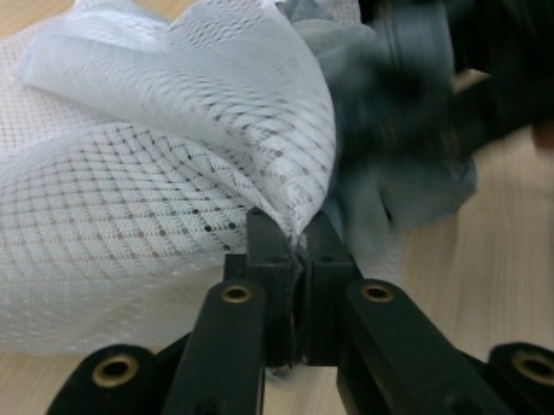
camera to the spot at pixel (251,391) distance pls
I need it in meters. Just the number.
Answer: 0.049
Which is closer: the spot at pixel (499,300), the spot at pixel (201,331)?
Answer: spot at pixel (201,331)
Find the distance between the spot at pixel (360,360) and the camera. I need it in meters. Just the number.
Answer: 0.066
Taking depth into account, what's the distance between the spot at pixel (499,300) and the spot at pixel (201,331) (meters)? Just the number.
Answer: 0.260
